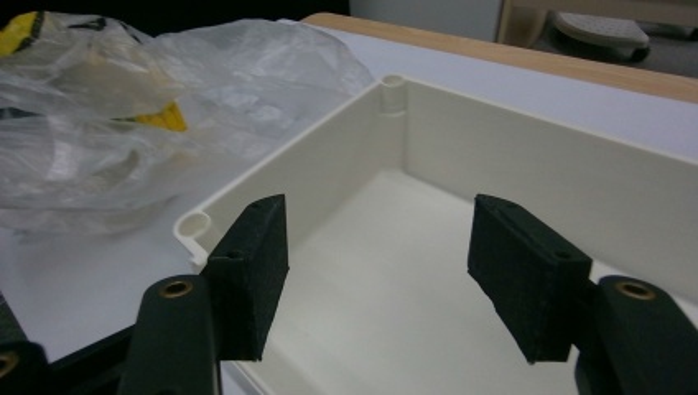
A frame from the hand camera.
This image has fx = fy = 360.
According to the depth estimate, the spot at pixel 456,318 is 21.1 centimeters from the camera.
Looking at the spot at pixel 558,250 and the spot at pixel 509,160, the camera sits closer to the spot at pixel 558,250.
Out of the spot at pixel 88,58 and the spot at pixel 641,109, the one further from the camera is the spot at pixel 641,109.
